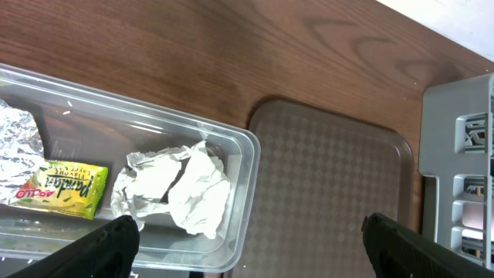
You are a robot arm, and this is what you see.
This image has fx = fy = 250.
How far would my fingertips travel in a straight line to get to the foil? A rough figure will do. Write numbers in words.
Eleven inches.
